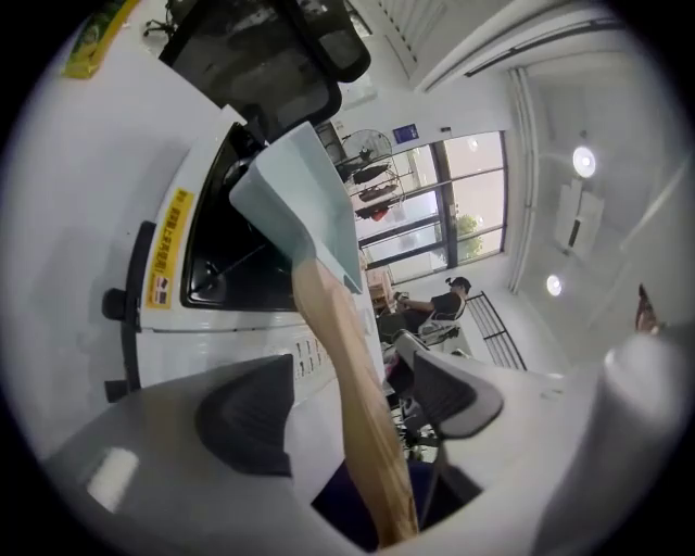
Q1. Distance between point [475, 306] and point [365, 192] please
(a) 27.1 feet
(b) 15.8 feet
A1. b

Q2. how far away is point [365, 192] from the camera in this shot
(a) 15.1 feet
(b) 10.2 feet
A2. b

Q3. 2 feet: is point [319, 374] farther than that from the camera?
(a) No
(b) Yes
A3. a

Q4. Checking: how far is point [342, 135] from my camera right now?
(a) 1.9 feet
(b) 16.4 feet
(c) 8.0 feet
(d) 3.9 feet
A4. c

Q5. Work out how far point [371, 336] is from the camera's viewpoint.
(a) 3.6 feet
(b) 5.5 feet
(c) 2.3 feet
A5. c

